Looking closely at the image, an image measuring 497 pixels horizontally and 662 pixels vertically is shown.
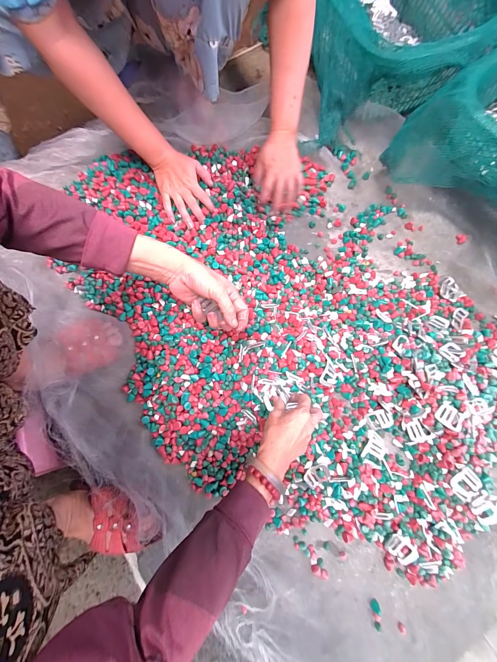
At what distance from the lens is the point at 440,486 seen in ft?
1.495

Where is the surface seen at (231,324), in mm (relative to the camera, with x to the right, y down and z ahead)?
(-24, -9, 368)

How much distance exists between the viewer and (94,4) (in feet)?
1.315

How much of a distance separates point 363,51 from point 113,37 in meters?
0.468

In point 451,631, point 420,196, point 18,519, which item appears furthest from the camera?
point 420,196

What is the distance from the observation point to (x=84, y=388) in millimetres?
494

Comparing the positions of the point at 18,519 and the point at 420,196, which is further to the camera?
the point at 420,196

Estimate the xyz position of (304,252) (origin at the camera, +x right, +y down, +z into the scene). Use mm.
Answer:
(120, -168, 567)

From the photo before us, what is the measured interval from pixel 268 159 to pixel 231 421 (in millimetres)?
522

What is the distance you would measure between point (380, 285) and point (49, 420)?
0.650 m

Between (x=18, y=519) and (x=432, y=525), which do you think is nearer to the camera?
(x=18, y=519)

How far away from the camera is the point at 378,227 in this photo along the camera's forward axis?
58.0 cm

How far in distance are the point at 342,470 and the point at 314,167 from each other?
2.073ft

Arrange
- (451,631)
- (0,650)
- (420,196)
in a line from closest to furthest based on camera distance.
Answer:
(0,650) → (451,631) → (420,196)

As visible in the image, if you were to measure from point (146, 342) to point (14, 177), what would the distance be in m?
0.297

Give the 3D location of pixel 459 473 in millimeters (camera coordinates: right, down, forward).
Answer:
(356, 242, 447)

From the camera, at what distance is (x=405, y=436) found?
18.95 inches

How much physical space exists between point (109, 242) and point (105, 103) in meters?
0.307

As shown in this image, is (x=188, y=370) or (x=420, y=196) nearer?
(x=188, y=370)

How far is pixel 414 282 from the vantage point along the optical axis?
0.550 metres

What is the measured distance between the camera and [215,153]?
0.582 metres

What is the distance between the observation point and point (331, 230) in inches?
23.02

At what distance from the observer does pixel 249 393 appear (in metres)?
0.473
